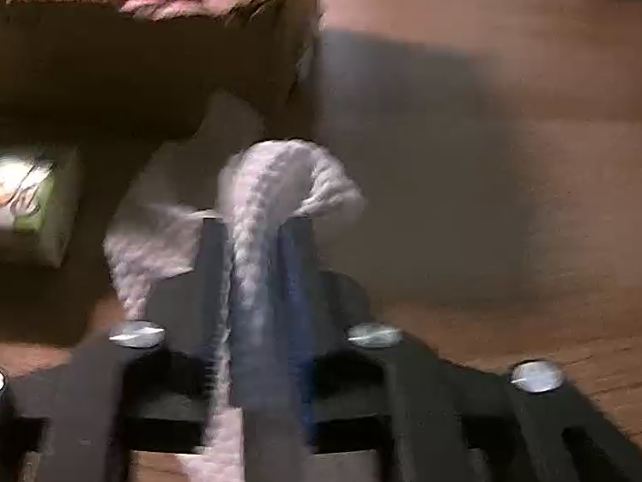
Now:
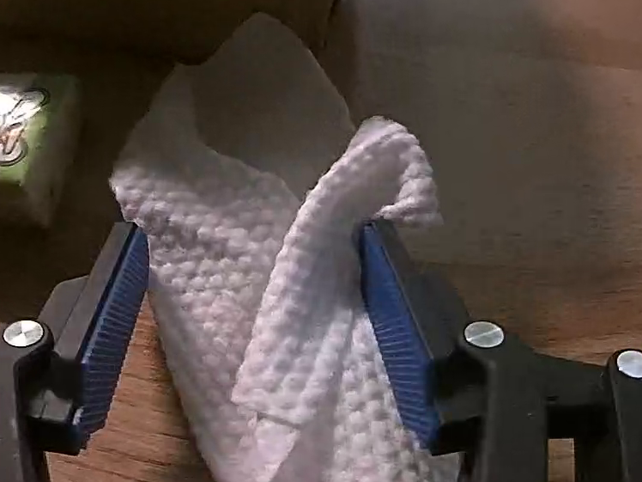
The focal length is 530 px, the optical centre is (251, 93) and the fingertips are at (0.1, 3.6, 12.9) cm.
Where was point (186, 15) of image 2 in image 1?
[167, 96]
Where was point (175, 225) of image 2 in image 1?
[147, 267]
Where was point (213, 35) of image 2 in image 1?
[191, 112]
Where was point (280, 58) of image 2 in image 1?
[242, 132]
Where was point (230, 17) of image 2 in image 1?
[204, 97]
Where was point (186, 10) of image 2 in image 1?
[166, 92]
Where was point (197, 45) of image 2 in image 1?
[179, 120]
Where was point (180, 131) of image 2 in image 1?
[161, 192]
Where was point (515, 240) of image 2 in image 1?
[453, 274]
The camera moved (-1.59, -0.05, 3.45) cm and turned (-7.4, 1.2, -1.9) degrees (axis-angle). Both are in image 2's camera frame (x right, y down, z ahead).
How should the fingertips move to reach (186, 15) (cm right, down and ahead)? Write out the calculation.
Same point in image 1: (167, 96)
Lens distortion: small
Corrected for the turn = (167, 96) rotated by (7.4, -1.2, 1.9) degrees = (156, 24)
Shift in x = 156 - 186 = -30 px
Pixels from centre = 156 - 251 = -95 px
Depth = (focal length * move right - pixels from centre * move ahead) / shift = (530 * (-1.59) - (-95) * 3.45) / (-30) = (-842.7 - (-327.75)) / (-30) = -514.95 / (-30) = 17.2 cm
Right of the camera = (x - centre x) * depth / focal length = (186 - 251) * 17.2 / 530 = -2.1 cm
Down from the camera = (y - centre y) * depth / focal length = (15 - 93) * 17.2 / 530 = -2.5 cm
From the fingertips = (right, down, depth) - fingertips = (-2.1, -2.5, 17.2) - (0.1, 3.6, 12.9) = (-2.2, -6.1, 4.3) cm
Between the fingers? no
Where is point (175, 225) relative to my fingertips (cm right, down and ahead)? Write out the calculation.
Same point in image 1: (147, 267)
Lens distortion: too large to triangulate
Estimated depth ~ 13.0 cm
Right of the camera = (x - centre x) * depth / focal length = (175 - 251) * 13.0 / 530 = -1.9 cm
Down from the camera = (y - centre y) * depth / focal length = (225 - 93) * 13.0 / 530 = 3.2 cm
From the fingertips = (right, down, depth) - fingertips = (-1.9, 3.2, 13.0) - (0.1, 3.6, 12.9) = (-2.0, -0.4, 0.1) cm
Between the fingers? maybe
